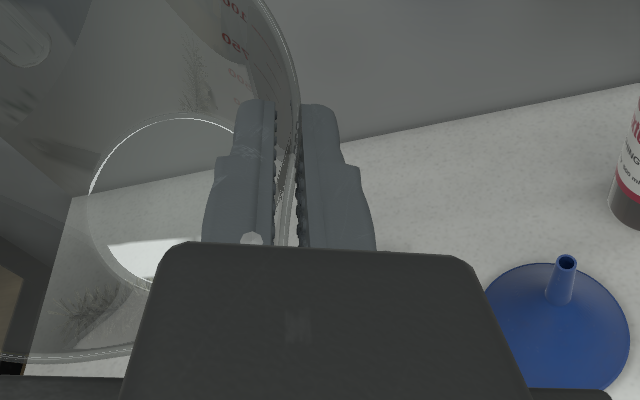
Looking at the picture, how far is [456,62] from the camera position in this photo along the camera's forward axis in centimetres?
50.5

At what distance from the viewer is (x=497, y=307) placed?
0.422 m

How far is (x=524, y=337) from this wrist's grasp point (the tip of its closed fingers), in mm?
306

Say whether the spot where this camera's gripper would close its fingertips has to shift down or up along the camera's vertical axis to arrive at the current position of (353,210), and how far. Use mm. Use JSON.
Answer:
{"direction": "down", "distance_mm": 26}

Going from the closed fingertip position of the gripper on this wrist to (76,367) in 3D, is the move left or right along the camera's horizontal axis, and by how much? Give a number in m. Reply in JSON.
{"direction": "left", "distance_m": 0.234}

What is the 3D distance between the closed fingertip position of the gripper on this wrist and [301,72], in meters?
0.356

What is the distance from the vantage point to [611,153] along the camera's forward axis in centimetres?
50.2

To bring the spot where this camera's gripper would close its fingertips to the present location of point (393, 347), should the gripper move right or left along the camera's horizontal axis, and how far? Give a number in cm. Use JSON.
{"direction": "right", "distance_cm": 1.7}

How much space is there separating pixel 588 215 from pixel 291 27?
12.43 inches

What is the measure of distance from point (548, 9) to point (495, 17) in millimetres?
45

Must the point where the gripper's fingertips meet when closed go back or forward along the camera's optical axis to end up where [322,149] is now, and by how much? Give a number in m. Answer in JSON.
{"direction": "back", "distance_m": 0.030}

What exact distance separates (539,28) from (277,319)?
19.91 inches

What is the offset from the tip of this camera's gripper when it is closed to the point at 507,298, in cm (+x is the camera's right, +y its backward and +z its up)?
(15.9, -24.9, -10.1)

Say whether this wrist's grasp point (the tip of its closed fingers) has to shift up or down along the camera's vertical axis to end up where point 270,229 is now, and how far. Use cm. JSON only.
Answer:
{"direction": "down", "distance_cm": 2.9}

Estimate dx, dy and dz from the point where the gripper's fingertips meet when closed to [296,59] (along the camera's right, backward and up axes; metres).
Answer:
(-0.011, -0.328, 0.109)

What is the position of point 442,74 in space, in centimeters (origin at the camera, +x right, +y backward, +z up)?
(12.1, -51.7, 12.4)

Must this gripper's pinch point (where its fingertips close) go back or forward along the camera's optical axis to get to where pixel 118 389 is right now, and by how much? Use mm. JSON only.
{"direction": "back", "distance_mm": 106}

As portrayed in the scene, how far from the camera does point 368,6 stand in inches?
17.71

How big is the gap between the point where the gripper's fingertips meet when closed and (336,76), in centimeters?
36.2

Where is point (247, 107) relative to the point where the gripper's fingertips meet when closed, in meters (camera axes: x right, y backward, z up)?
(-0.010, 0.013, 0.004)
